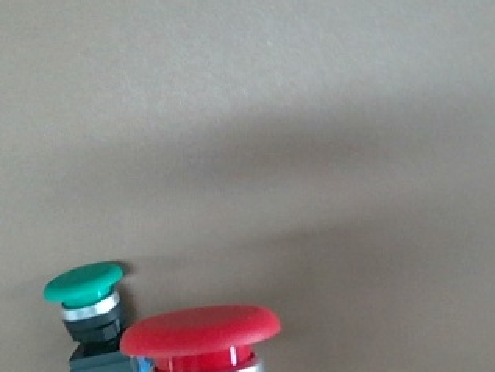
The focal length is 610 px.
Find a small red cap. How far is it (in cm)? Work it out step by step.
Position in the image: (192, 343)
Edge pixels: (121, 349), (270, 337)
Size in the image = √((270 - 121)² + (349 - 337)²) = 149 px
Real size ≈ 3.8 cm
Depth = focal length × real size / size in the image = 610 × 3.8 / 149 = 15.6 cm
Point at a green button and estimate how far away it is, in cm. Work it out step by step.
Position in the image: (85, 285)
Edge pixels: (46, 299), (122, 273)
Size in the image = √((122 - 46)² + (299 - 273)²) = 80 px
Real size ≈ 3.7 cm
Depth = focal length × real size / size in the image = 610 × 3.7 / 80 = 28.2 cm
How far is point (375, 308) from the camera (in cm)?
31.3
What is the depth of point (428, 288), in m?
0.310
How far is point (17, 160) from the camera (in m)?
0.297
